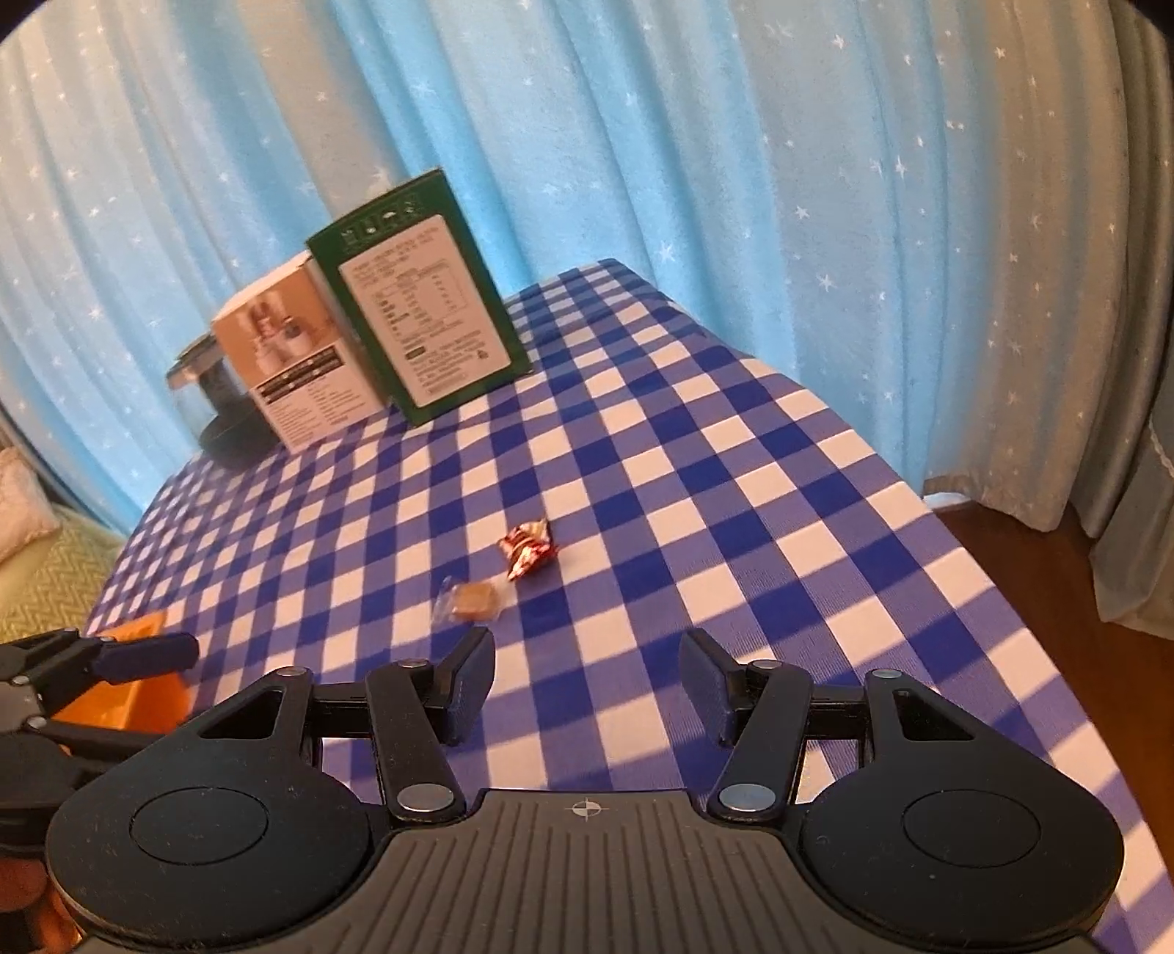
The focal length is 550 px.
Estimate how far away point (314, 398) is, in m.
0.532
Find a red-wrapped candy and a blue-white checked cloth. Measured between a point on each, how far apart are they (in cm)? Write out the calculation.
Red-wrapped candy: at (527, 544), depth ≈ 31.0 cm
Blue-white checked cloth: at (703, 492), depth ≈ 31.6 cm
Offset across the image ≈ 10.6 cm
Depth offset = 31.6 - 31.0 = 0.6 cm
Total distance = sqrt(offset across the image^2 + depth offset^2) = sqrt(10.6^2 + 0.6^2) = 10.6 cm
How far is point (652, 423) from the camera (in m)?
0.374
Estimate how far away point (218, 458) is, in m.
0.582
